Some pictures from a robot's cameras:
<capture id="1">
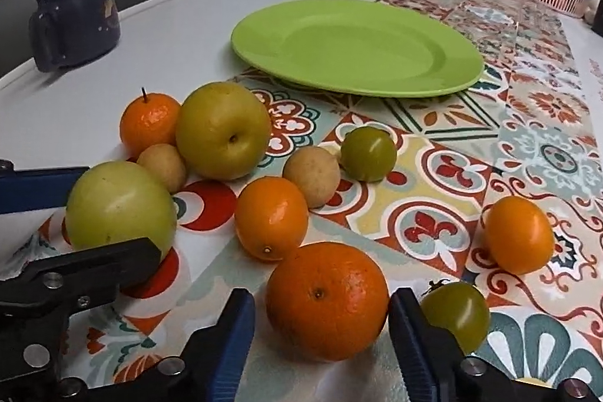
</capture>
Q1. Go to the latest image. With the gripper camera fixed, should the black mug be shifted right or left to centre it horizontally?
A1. right

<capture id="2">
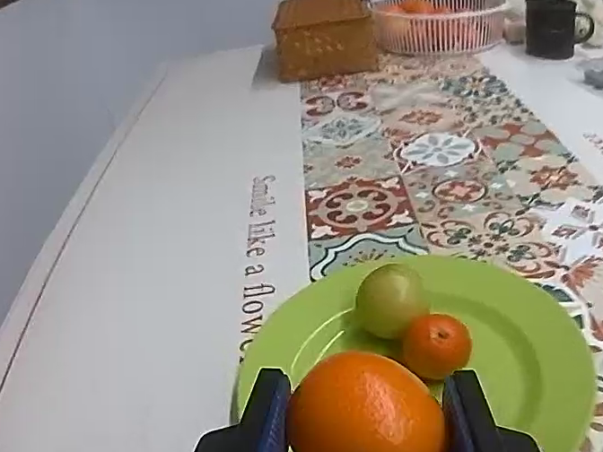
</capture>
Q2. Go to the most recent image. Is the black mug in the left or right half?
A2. right

